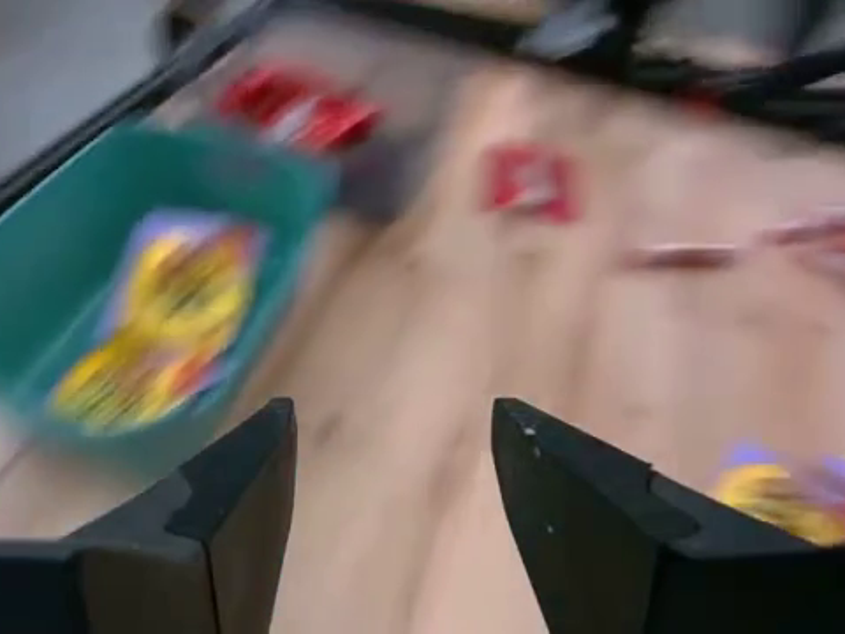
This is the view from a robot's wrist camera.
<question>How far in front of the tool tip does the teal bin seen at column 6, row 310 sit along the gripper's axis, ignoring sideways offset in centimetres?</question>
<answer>19.4 centimeters</answer>
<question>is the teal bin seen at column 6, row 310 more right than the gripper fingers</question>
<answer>no</answer>
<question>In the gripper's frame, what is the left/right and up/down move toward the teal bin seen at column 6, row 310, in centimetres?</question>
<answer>19.5 centimeters left, 4.4 centimeters down</answer>
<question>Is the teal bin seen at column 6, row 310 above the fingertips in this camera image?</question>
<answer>yes</answer>
